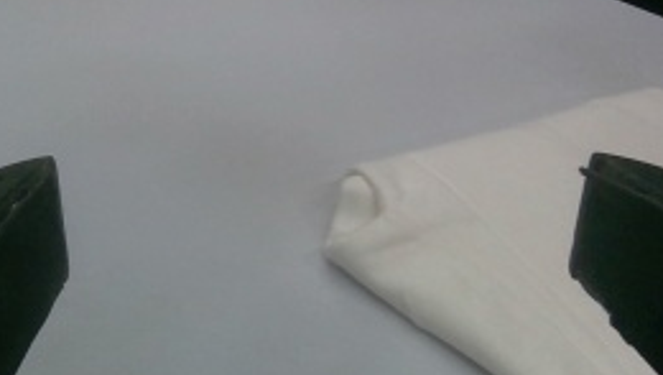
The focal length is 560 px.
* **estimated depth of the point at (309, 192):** 0.256 metres
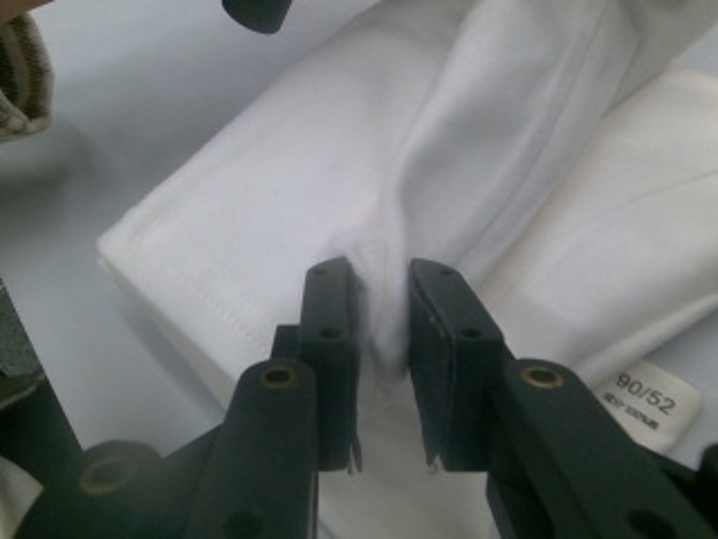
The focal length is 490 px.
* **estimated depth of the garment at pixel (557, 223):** 0.130 metres
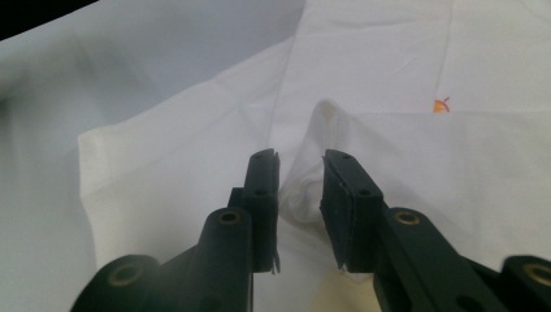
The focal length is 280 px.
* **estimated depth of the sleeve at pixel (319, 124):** 0.161 metres
